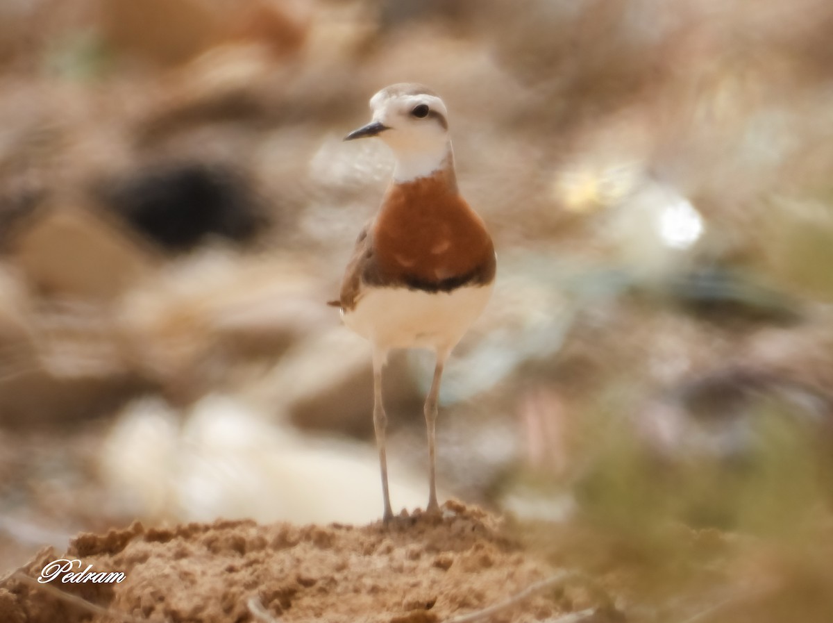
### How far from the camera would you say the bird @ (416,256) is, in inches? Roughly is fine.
around 27 inches

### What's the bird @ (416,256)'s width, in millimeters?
around 66 millimeters

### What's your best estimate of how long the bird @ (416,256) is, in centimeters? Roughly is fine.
around 20 centimeters

